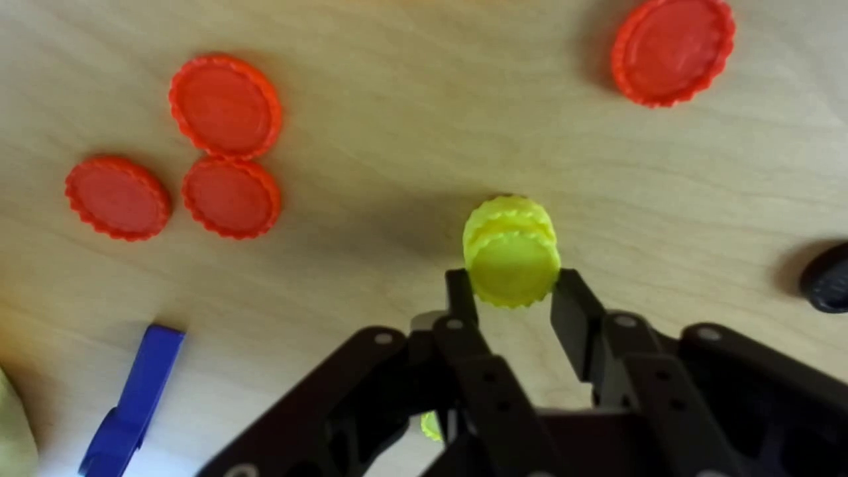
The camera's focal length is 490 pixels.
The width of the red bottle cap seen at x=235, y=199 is 3.2 centimetres.
